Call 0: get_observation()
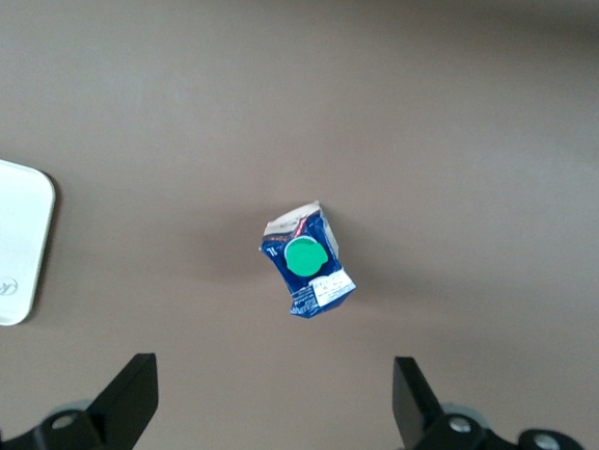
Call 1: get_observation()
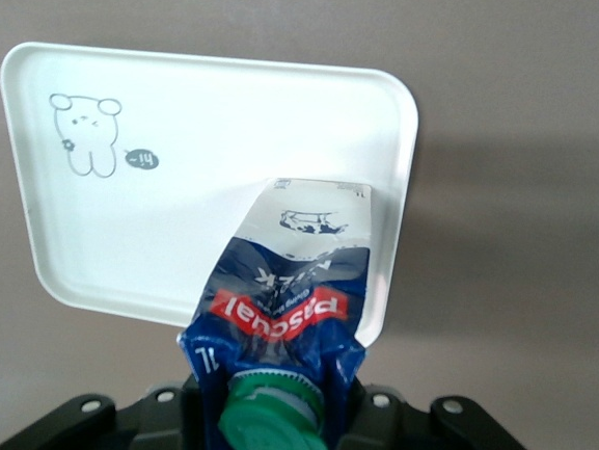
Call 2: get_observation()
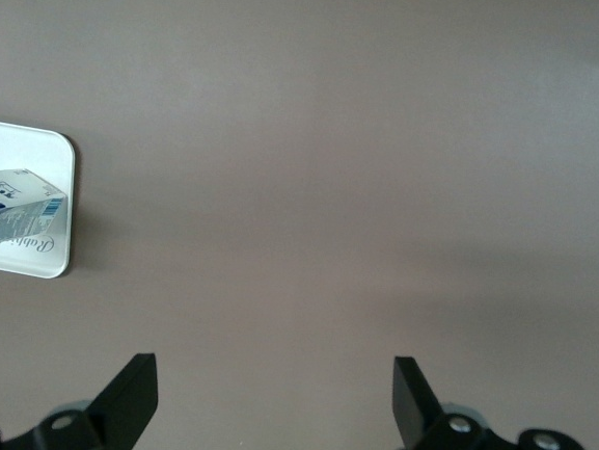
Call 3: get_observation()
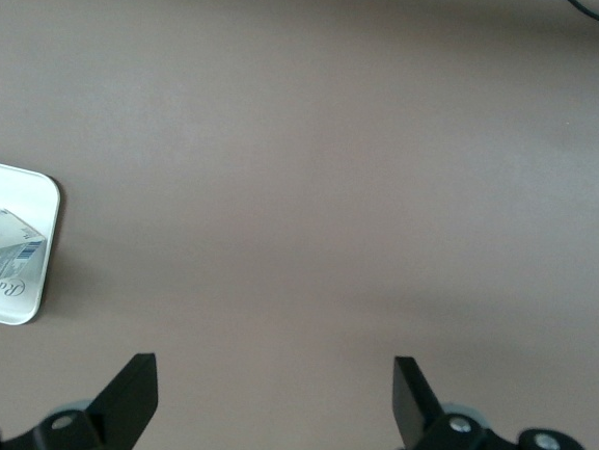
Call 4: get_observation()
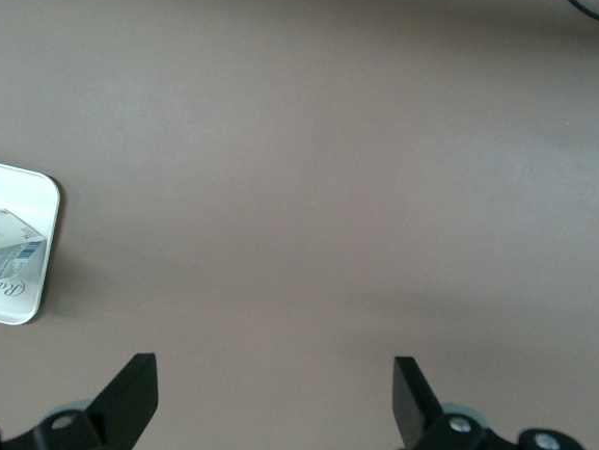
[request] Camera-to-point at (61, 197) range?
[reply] I'd estimate 22.4 inches.
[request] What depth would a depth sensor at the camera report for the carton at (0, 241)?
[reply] The camera is 19.7 inches from the carton at (0, 241).
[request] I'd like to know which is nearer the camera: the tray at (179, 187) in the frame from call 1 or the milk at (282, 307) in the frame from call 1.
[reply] The milk, I think.
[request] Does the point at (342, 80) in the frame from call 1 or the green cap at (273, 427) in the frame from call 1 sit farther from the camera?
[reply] It would be the point at (342, 80) in the frame from call 1.
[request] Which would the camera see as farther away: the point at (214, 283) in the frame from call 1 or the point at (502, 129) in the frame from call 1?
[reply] The point at (502, 129) in the frame from call 1 is more distant.
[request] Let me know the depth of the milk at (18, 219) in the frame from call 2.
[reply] It's about 20.5 inches away.
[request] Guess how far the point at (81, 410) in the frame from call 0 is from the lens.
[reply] The camera is 4.6 inches from the point at (81, 410) in the frame from call 0.
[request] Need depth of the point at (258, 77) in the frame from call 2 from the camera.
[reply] I'd say 21.2 inches.
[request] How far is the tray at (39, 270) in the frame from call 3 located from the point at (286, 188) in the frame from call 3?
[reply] roughly 14.5 inches
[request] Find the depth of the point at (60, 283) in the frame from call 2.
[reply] 24.5 inches or so.
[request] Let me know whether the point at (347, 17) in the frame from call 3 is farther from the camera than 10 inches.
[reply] Yes.
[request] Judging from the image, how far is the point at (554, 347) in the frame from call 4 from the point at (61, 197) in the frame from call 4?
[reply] About 29.4 inches, straight-line.
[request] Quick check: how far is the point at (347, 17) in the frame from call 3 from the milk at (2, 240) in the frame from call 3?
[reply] Approximately 21.1 inches.
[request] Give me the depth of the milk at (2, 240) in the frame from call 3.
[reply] Approximately 19.8 inches.
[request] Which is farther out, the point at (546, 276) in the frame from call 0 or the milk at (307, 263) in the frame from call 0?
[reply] The point at (546, 276) in the frame from call 0, by depth.
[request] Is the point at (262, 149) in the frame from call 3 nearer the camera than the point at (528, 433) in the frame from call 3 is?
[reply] No.
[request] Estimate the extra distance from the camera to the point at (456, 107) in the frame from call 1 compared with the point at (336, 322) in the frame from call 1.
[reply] About 5.5 inches.
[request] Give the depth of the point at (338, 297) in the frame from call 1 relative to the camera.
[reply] Close to 5.3 inches.
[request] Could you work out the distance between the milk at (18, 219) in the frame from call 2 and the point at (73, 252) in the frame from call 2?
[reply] Roughly 4.2 inches in a straight line.
